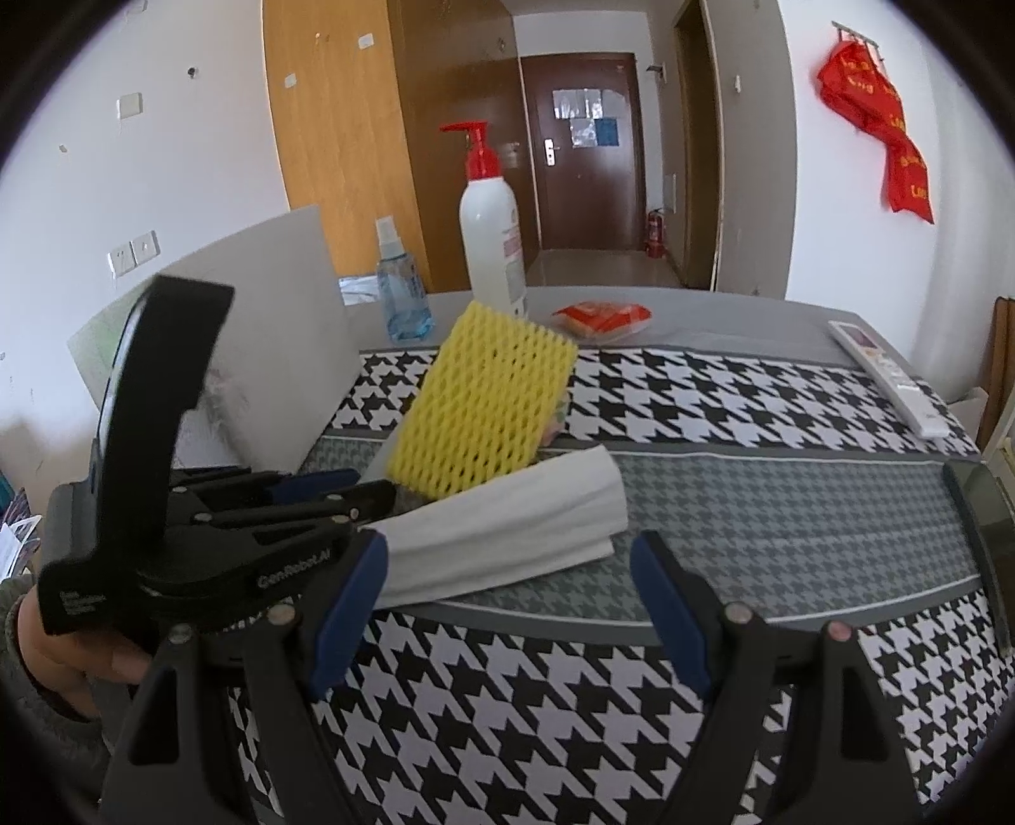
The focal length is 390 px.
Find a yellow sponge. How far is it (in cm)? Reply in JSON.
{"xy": [495, 385], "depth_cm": 20.5}
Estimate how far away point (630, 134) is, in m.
2.608
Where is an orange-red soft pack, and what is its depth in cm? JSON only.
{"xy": [597, 322], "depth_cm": 31.9}
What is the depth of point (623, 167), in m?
2.836
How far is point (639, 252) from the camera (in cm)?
330.3
